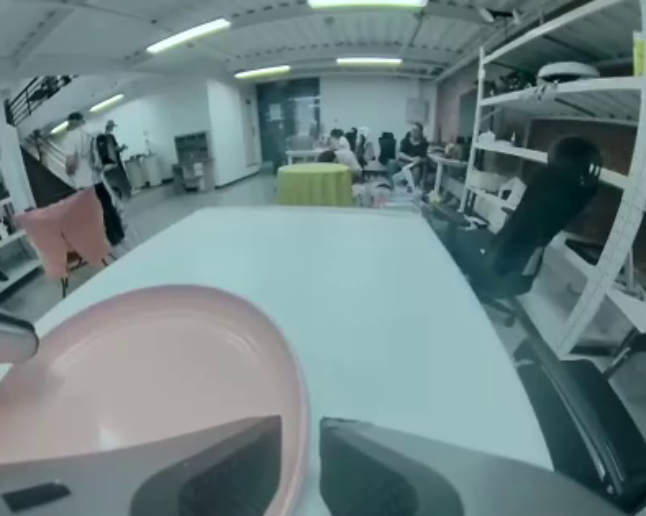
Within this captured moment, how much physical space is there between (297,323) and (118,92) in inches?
280.39

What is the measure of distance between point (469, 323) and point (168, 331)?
0.981ft

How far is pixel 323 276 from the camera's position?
0.34m

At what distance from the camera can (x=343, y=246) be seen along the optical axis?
431 millimetres

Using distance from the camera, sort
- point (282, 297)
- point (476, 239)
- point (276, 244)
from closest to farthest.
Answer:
point (282, 297) → point (276, 244) → point (476, 239)

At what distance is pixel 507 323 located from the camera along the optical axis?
139.7cm

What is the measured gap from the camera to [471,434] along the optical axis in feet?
0.48

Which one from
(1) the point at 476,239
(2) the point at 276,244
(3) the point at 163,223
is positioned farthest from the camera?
(3) the point at 163,223

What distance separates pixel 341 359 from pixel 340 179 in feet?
6.25

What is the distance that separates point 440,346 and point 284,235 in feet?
1.12

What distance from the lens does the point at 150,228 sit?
314.2cm

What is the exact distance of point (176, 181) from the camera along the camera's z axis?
17.000 feet

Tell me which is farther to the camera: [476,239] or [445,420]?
[476,239]

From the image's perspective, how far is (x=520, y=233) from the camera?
3.179 ft

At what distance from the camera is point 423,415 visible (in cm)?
16.4

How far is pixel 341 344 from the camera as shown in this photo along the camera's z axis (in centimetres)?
23.2

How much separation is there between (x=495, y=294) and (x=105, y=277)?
1490mm

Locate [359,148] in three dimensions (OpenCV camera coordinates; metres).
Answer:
(0.856, -2.505, 5.513)

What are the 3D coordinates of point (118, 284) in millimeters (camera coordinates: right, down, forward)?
(-330, 33, 322)

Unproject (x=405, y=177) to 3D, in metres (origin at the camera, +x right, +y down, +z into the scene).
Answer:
(0.952, -0.932, 2.791)

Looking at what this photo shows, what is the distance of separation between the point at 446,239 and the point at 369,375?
50.30 inches

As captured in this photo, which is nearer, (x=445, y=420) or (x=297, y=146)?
(x=445, y=420)

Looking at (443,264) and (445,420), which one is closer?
(445,420)
